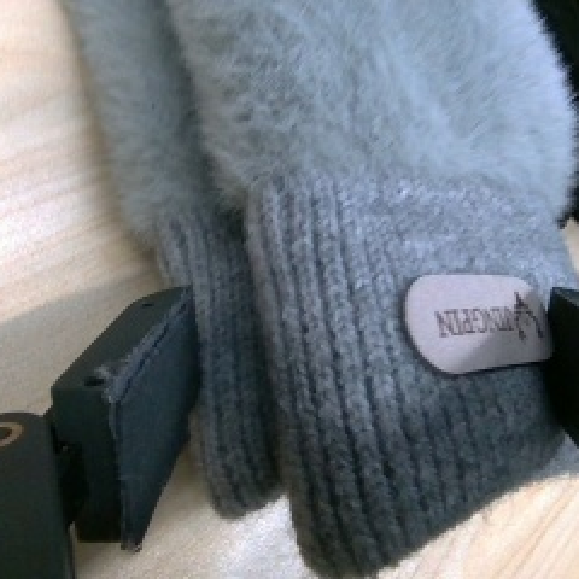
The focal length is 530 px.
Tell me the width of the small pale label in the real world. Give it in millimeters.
24

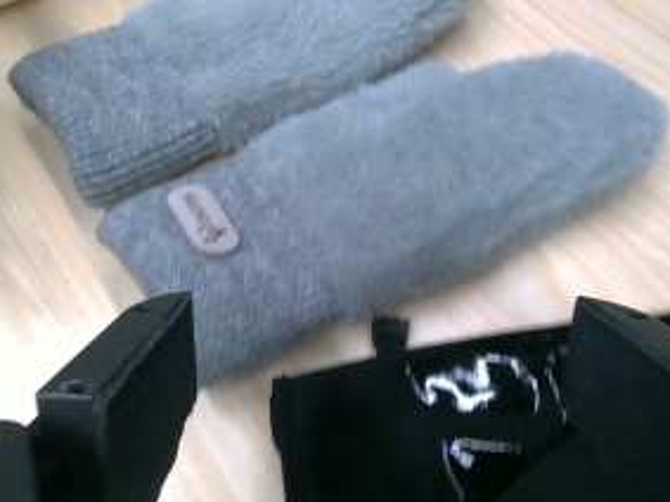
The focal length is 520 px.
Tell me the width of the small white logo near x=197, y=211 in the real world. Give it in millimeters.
15

